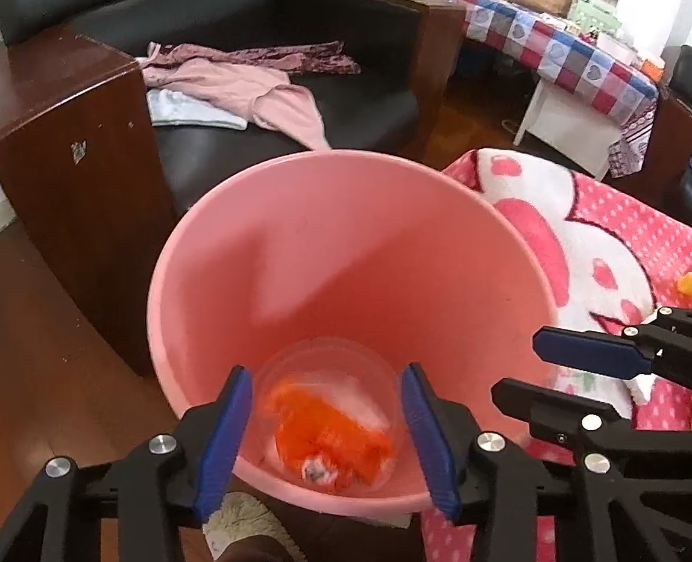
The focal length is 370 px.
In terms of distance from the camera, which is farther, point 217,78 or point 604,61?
point 604,61

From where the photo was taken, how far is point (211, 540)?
447 mm

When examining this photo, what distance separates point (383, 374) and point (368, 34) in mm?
703

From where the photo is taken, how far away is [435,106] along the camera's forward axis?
84.3 centimetres

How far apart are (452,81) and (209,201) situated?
184.7 centimetres

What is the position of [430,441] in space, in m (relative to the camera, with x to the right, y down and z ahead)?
(0.021, 0.040, 0.085)

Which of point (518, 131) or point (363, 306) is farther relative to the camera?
point (518, 131)

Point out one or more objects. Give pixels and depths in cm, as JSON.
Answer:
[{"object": "black armchair", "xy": [362, 107], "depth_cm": 63.8}, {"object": "checked table", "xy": [544, 33], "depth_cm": 93.5}, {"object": "pink bin", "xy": [345, 244], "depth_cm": 31.5}]

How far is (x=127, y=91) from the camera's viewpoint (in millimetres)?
292

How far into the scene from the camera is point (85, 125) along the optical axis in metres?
0.28

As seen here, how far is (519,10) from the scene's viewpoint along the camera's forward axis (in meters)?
0.96

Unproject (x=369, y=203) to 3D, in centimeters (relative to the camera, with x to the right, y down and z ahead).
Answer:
(1.8, -5.9, 28.0)

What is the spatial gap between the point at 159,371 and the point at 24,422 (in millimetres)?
749

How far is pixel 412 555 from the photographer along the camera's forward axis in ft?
1.63

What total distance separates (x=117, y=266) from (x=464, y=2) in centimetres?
139.6

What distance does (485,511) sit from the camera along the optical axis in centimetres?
6.3

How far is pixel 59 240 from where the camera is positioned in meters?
0.33

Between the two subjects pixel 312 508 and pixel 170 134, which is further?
pixel 170 134
